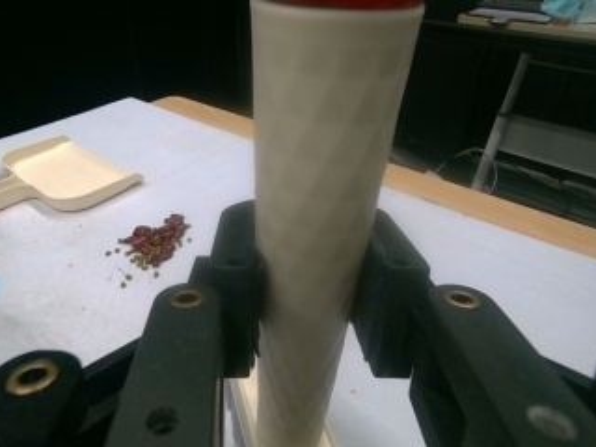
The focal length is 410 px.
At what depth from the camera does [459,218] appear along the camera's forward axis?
0.447 meters

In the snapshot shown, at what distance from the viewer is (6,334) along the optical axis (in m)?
0.290

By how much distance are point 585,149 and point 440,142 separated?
53.3 centimetres

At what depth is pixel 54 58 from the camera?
1180mm

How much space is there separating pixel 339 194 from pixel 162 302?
36mm

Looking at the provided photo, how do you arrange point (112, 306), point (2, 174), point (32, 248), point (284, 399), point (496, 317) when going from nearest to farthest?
point (496, 317)
point (284, 399)
point (112, 306)
point (32, 248)
point (2, 174)

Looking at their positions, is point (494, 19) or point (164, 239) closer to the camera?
point (164, 239)

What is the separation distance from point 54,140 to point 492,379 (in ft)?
1.994

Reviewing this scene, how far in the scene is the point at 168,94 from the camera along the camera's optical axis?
1.586 m

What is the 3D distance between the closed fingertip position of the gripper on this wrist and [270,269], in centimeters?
3.0

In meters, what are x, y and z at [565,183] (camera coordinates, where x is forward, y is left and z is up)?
(1.845, -1.159, 0.175)

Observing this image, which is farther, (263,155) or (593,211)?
(593,211)

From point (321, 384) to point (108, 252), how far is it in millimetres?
323

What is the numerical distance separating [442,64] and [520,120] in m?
0.392

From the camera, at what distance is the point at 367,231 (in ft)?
0.270

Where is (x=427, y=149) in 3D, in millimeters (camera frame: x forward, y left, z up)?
(1942, -601, 345)

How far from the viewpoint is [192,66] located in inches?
64.80

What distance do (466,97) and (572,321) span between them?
5.028ft

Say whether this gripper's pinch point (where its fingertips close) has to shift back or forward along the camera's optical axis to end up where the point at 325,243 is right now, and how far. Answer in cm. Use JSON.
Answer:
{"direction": "back", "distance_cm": 3.6}

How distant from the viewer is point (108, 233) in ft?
1.298

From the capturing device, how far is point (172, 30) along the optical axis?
1.508 m

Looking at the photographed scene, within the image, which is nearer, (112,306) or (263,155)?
(263,155)

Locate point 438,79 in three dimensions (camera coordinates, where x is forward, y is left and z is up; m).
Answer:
(1.759, -0.592, 0.613)

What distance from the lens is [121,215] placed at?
1.385 feet

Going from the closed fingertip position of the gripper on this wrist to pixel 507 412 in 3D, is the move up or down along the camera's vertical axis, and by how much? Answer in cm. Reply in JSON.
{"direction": "down", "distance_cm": 1.6}

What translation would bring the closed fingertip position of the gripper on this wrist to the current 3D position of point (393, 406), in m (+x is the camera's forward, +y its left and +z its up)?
(0.159, -0.063, -0.115)

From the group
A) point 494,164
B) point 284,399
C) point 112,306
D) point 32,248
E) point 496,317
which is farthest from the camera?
point 494,164
